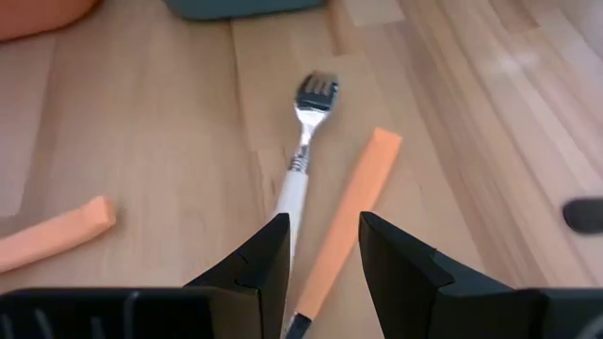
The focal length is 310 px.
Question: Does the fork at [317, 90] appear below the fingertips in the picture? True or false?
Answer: false

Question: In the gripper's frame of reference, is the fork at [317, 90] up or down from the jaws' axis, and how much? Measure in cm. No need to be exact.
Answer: up 4 centimetres

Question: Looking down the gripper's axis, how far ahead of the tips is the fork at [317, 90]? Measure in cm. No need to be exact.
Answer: 10 centimetres

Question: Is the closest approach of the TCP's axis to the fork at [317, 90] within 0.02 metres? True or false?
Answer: false

